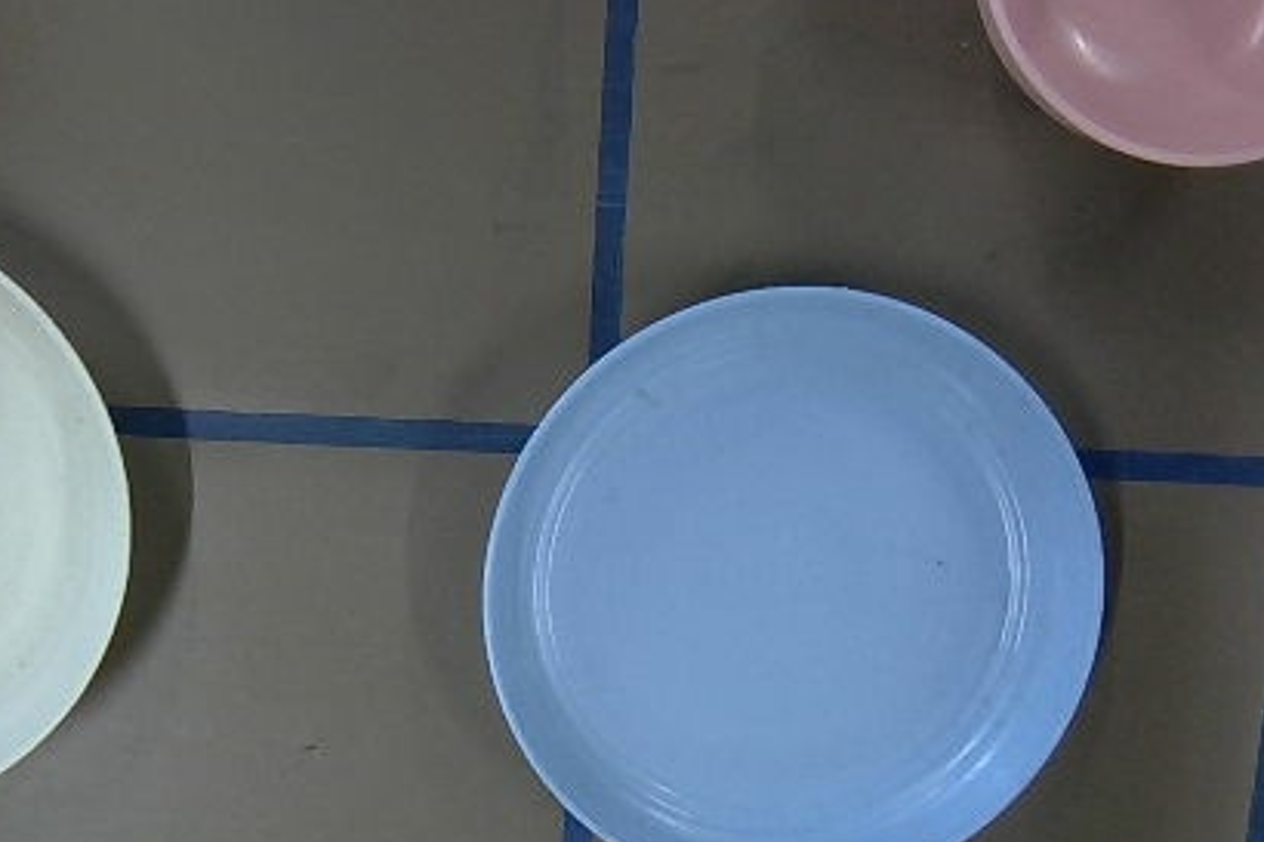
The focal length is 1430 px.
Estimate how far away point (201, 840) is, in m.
0.501
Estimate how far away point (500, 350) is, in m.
0.475
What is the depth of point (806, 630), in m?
0.486
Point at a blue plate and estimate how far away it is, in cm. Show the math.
Position in the image: (796, 584)
Edges: (485, 592), (1102, 592)
Apparent span = 1102 - 485 = 617 px
Actual span ≈ 20.0 cm
Depth = focal length × actual span / apparent span = 1430 × 20.0 / 617 = 46.4 cm
